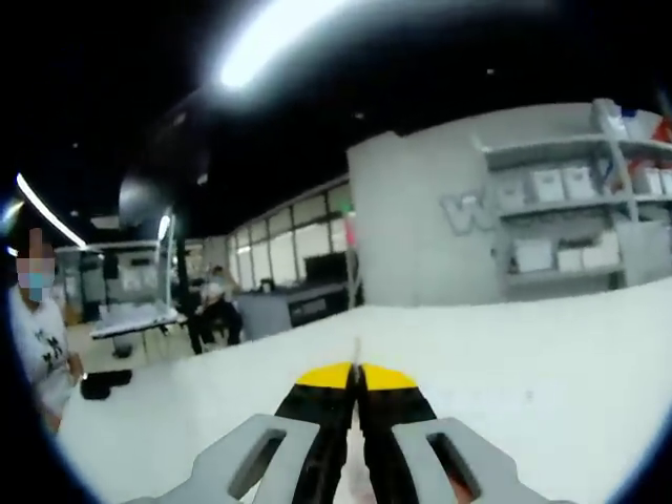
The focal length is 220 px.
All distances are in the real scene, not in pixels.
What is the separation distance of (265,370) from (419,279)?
2198mm

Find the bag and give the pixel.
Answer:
(357, 352)

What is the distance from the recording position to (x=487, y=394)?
0.242 meters

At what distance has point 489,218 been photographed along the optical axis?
190.7 centimetres

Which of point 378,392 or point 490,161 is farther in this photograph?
point 490,161

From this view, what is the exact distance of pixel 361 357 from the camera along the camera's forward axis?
483 mm

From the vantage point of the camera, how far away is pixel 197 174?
1.296 feet

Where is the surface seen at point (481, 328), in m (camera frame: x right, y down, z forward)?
(0.371, 0.190, 0.525)

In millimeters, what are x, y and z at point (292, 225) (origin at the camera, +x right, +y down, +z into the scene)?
(-1110, -694, 4229)

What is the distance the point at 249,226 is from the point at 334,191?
2.455 meters

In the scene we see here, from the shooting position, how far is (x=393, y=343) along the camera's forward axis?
54.6 centimetres

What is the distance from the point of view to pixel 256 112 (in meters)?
2.024

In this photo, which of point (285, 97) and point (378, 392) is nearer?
point (378, 392)

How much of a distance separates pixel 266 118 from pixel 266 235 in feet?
9.325

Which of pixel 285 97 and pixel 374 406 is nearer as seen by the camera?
pixel 374 406

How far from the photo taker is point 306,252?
404.0 cm

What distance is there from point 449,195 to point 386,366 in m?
2.215

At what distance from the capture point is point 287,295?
2.158 meters
